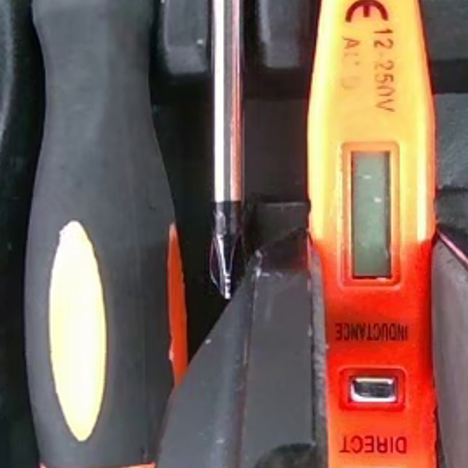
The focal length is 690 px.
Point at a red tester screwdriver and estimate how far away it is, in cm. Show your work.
Pixel: (369, 196)
Endpoints: (309, 168), (433, 167)
Apparent span = √((433 − 309)² + (168 − 167)²) = 124 px
Real span ≈ 1.7 cm
Depth = focal length × real span ÷ apparent span = 690 × 1.7 ÷ 124 = 9.5 cm
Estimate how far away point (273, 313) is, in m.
0.073
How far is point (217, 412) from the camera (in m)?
0.063
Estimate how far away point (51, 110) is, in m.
0.106
